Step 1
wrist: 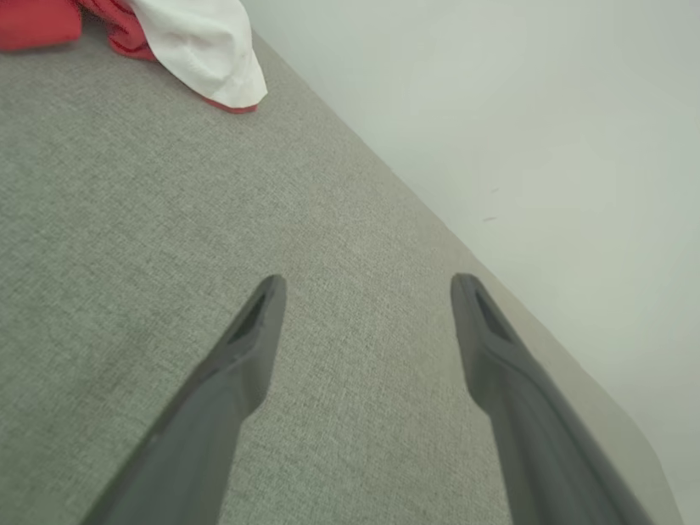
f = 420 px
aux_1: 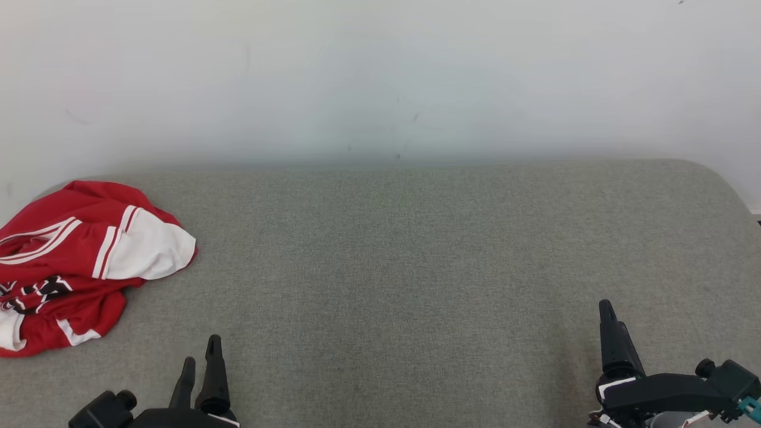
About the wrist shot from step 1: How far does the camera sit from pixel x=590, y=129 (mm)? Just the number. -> 526
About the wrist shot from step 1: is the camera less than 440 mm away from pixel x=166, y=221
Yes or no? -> Yes.
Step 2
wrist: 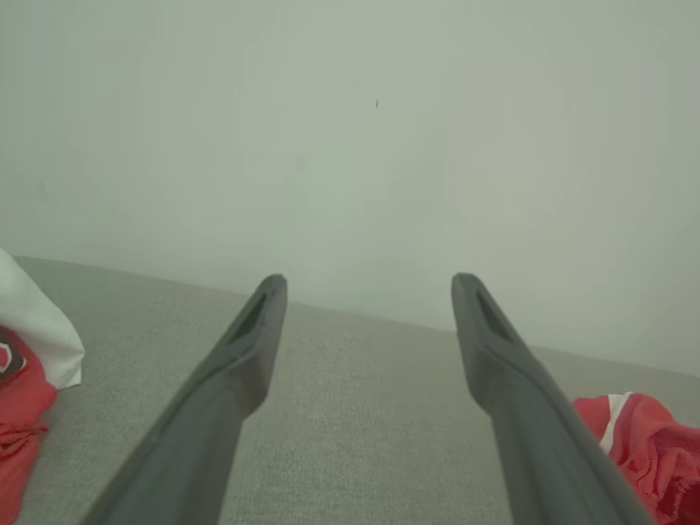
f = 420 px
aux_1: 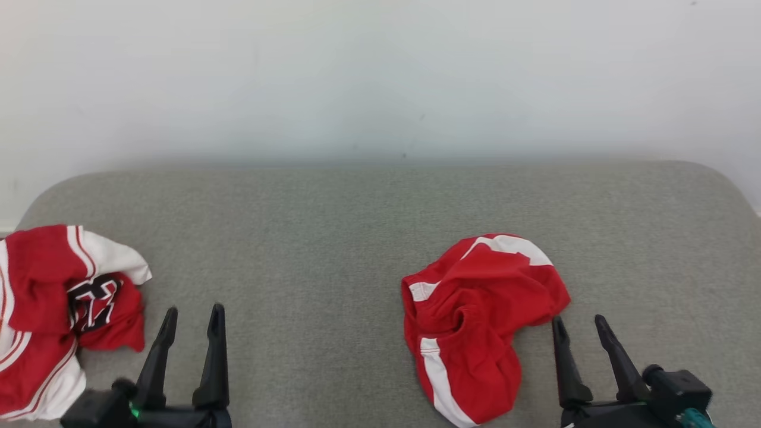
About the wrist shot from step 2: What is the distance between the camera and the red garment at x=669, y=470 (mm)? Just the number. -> 245
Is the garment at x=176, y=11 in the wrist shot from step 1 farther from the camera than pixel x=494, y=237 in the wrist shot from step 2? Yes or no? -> No.
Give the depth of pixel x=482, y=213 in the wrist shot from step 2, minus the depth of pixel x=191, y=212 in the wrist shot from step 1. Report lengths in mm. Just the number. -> 432
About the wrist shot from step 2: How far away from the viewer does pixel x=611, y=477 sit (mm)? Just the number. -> 56
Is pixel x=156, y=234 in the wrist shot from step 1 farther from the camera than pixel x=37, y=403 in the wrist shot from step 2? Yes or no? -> No.
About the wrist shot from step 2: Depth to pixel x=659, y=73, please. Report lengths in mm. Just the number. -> 590
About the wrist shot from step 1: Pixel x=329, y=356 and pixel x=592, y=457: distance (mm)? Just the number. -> 160
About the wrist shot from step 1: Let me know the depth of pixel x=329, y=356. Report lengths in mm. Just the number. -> 212
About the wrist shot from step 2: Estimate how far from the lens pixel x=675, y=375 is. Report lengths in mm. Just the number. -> 597
